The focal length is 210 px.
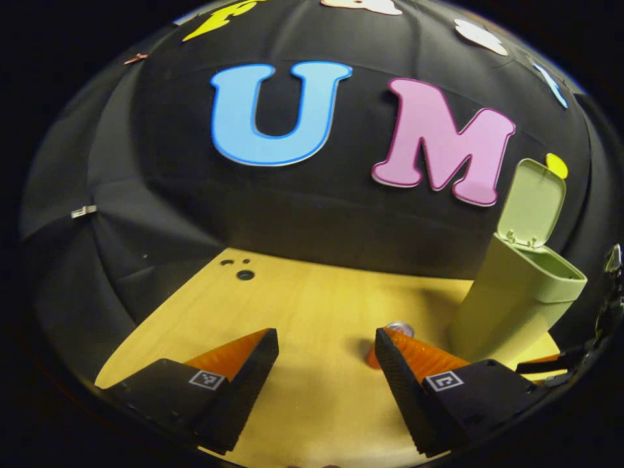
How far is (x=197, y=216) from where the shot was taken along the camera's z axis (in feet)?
1.949

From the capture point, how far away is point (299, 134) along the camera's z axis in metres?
0.419

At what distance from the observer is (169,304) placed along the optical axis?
0.401m

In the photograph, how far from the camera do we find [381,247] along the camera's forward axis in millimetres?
556

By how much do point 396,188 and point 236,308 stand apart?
497mm

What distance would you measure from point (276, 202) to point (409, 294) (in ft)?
1.566

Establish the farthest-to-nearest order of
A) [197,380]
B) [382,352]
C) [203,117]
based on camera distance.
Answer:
[203,117]
[382,352]
[197,380]

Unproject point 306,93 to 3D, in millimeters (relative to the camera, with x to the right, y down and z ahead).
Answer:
(-18, -362, 372)

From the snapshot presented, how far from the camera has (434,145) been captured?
0.378 m

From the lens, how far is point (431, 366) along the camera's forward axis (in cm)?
7.7

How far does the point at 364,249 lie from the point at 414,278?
23.6 cm

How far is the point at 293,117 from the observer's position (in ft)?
1.322

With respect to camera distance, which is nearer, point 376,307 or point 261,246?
point 376,307

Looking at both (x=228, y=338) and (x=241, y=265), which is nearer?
(x=228, y=338)

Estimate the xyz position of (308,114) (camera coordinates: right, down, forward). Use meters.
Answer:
(-0.012, -0.304, 0.396)

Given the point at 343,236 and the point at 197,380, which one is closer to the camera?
the point at 197,380

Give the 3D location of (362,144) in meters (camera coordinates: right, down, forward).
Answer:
(0.109, -0.227, 0.415)

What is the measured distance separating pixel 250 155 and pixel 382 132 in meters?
0.311

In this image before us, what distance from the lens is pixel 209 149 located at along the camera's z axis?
18.06 inches

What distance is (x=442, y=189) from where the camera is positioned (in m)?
0.425

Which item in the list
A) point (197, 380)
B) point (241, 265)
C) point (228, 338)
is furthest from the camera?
point (241, 265)

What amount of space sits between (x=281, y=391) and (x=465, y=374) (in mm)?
320

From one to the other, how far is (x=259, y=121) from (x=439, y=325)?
72.2cm
